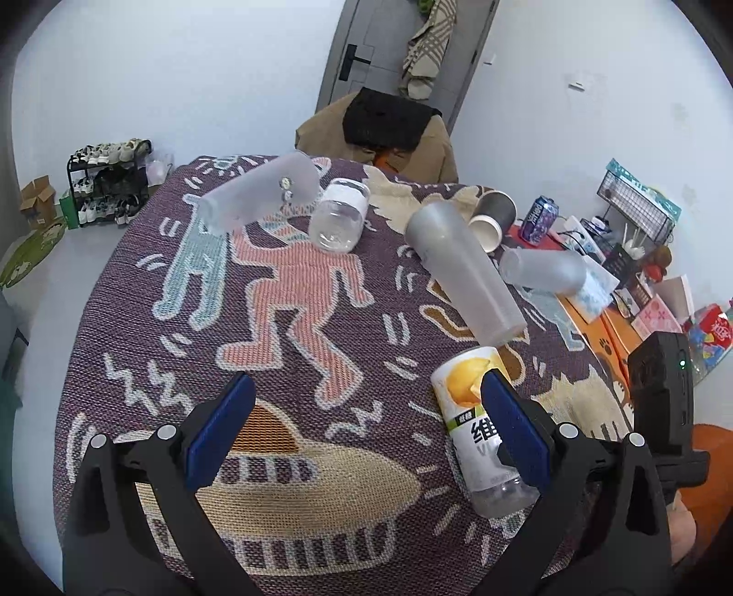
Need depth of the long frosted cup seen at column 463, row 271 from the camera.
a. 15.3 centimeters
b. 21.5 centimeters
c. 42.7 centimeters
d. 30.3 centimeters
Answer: d. 30.3 centimeters
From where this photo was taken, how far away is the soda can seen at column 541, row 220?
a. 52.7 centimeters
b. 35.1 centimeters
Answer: a. 52.7 centimeters
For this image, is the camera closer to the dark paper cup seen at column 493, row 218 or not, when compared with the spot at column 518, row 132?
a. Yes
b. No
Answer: a. Yes
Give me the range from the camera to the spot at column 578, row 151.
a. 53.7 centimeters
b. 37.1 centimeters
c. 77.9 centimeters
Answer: c. 77.9 centimeters
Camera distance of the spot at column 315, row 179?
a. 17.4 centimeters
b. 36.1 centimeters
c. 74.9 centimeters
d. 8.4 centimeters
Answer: b. 36.1 centimeters
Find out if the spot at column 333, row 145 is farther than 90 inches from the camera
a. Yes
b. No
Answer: b. No
